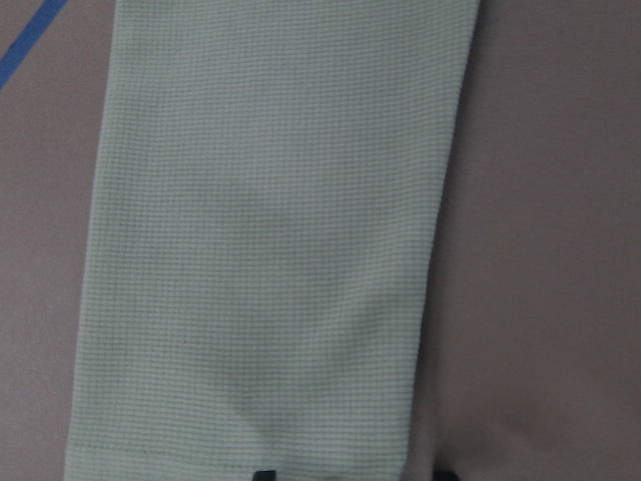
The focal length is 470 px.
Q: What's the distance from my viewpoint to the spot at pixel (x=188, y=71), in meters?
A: It's 0.181 meters away.
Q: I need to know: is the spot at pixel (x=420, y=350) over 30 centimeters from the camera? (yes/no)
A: No
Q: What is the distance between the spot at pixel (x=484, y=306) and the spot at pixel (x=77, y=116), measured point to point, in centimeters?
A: Straight line: 17.2 centimeters.
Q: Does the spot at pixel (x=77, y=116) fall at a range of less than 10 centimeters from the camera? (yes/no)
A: No
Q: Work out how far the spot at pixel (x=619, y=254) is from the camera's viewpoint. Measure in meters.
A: About 0.147 meters from the camera.
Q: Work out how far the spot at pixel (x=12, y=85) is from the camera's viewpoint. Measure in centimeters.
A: 19.6 centimeters from the camera.
